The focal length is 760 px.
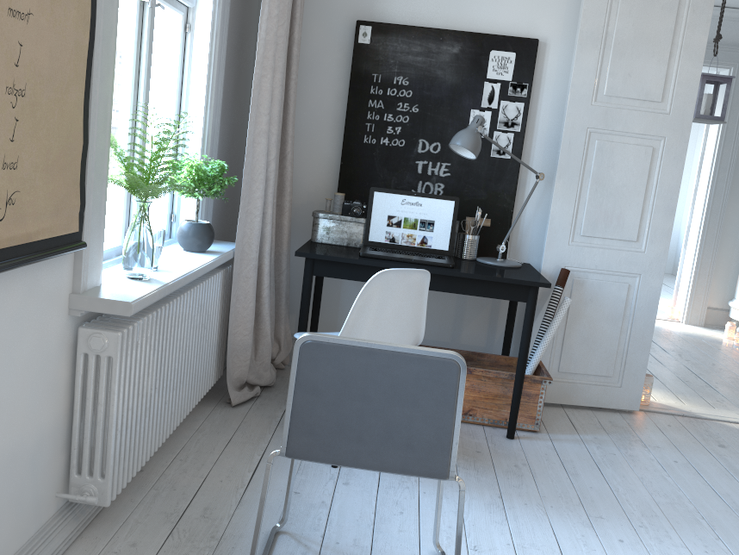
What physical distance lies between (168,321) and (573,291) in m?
2.26

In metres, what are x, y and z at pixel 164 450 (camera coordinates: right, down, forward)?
(-0.81, 0.68, 2.99)

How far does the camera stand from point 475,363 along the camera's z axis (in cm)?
399

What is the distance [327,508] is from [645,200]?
2400mm

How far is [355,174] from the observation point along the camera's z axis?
4.11 meters

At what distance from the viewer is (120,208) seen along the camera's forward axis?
109 inches

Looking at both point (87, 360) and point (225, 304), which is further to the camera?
point (225, 304)

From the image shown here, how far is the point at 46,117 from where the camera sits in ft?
5.92

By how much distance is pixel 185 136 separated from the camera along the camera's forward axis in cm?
329

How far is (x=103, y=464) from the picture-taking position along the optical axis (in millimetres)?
2299

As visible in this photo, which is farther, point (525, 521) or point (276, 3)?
point (276, 3)

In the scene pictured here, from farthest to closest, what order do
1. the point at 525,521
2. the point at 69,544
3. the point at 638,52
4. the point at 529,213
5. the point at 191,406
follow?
the point at 529,213 > the point at 638,52 > the point at 191,406 > the point at 525,521 > the point at 69,544

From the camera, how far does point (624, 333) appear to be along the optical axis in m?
4.13

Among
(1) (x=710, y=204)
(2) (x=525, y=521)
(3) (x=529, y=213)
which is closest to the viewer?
(2) (x=525, y=521)

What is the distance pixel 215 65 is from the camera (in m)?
3.29

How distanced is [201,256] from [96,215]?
86 centimetres

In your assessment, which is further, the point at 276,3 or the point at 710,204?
the point at 710,204

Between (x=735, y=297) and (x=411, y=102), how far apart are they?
14.4ft

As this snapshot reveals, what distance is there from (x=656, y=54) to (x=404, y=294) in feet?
6.51

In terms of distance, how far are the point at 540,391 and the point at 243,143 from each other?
2.01m

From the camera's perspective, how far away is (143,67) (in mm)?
2724

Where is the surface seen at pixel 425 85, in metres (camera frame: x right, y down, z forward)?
(0.30, -1.01, 4.02)

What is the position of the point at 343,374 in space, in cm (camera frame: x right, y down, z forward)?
(-6, 24, 188)
